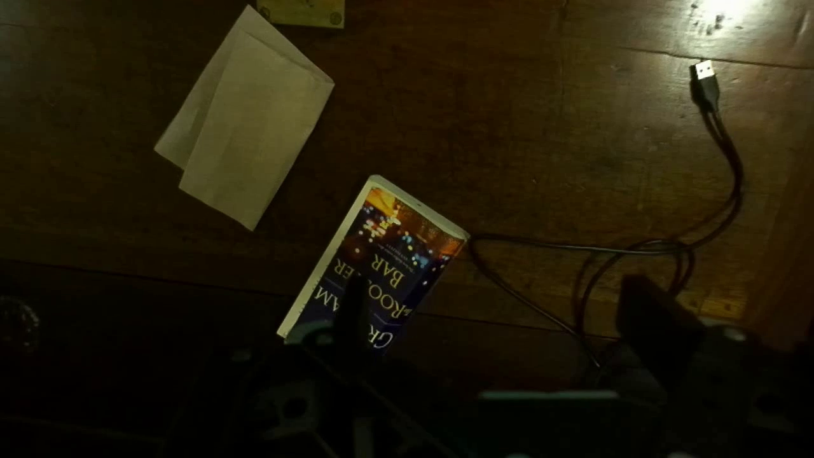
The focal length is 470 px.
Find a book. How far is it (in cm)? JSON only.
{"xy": [381, 261], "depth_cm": 42.6}
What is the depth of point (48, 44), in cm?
44.5
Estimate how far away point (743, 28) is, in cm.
36.5
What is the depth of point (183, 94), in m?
0.441
